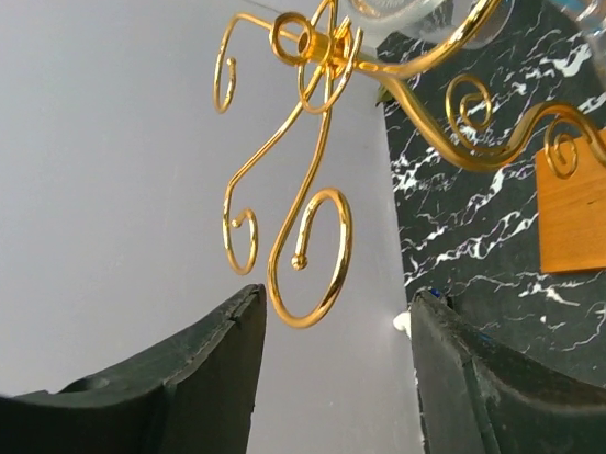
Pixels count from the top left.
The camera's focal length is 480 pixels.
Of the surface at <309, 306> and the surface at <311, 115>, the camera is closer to the surface at <309, 306>.
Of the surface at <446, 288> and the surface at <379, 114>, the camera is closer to the surface at <446, 288>.
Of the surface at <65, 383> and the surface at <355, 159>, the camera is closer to the surface at <65, 383>.
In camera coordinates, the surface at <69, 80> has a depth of 0.527 metres.
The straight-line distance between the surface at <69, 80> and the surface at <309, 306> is 0.358 metres.
